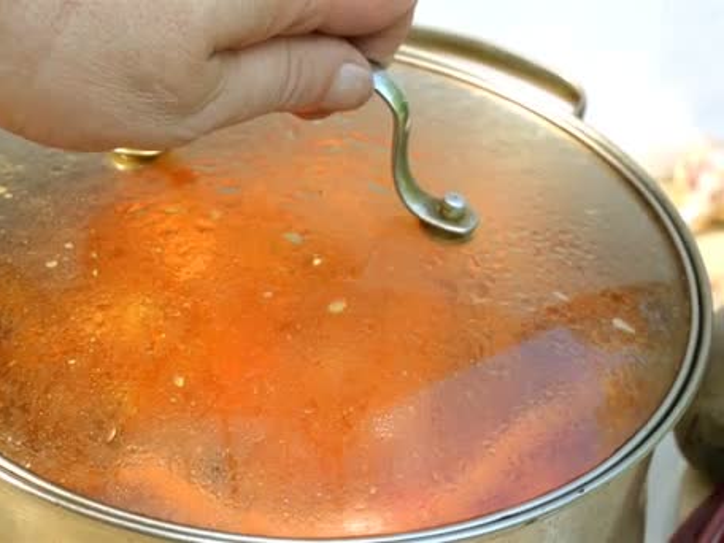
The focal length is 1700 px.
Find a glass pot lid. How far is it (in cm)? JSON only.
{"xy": [284, 313], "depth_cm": 48.4}
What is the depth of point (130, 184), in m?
0.522
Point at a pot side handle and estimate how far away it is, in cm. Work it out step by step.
Location: (496, 64)
Edge pixels: (410, 34), (586, 99)
Size in pixels = √((586 − 410)² + (99 − 34)²) = 188 px
Physical size ≈ 6.7 cm
Depth = focal length × physical size / size in pixels = 1700 × 6.7 / 188 = 60.6 cm
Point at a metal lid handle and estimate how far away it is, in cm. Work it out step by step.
Location: (405, 181)
Edge pixels: (373, 65), (456, 237)
Size in pixels = √((456 − 373)² + (237 − 65)²) = 191 px
Physical size ≈ 5.7 cm
Depth = focal length × physical size / size in pixels = 1700 × 5.7 / 191 = 50.7 cm
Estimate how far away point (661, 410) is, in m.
0.484
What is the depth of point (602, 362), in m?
0.493
